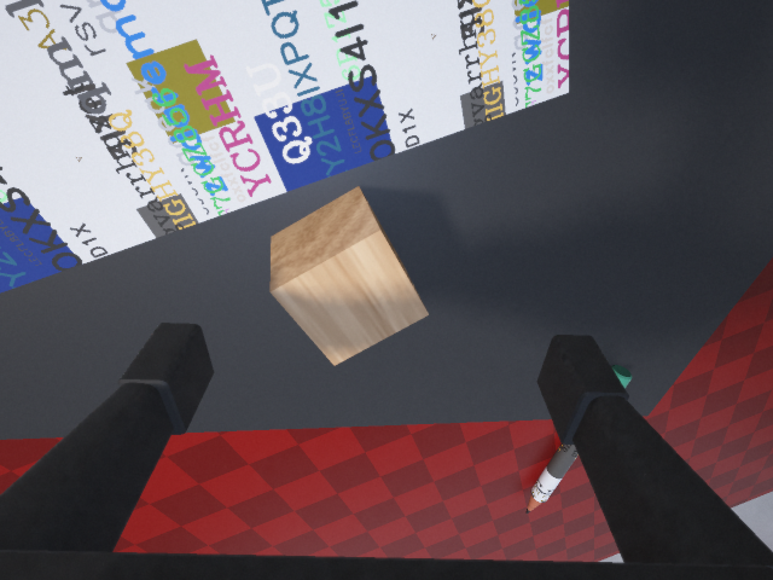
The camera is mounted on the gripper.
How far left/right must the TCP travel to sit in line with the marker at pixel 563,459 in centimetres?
The arm's lateral step to align the jaws with the marker at pixel 563,459 is 11.8 centimetres to the right.
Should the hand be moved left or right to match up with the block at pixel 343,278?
With respect to the fingers, the block at pixel 343,278 is located on the left.
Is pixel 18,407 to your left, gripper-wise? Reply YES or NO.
YES
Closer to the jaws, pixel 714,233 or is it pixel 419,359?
Comparing distances from the fingertips to pixel 714,233 and to pixel 419,359, the shorter one belongs to pixel 419,359.
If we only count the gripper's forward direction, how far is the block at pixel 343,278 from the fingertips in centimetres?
The axial distance from the jaws to the block at pixel 343,278 is 2.6 centimetres.
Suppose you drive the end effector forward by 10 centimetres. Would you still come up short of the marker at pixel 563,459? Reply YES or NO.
NO
